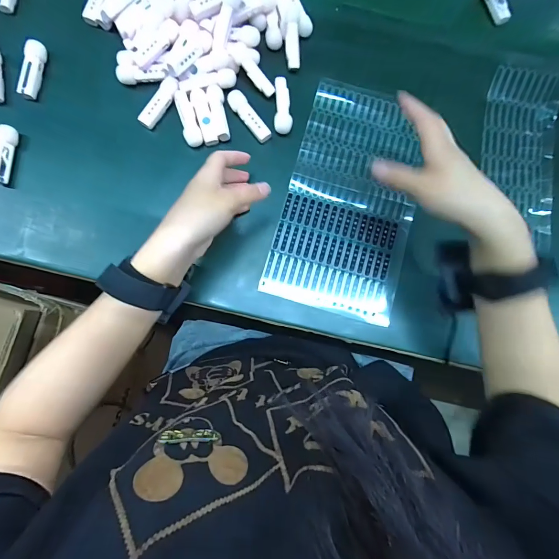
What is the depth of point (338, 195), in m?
0.378
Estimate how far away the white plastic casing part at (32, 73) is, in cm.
38.0
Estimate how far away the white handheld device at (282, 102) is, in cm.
38.6
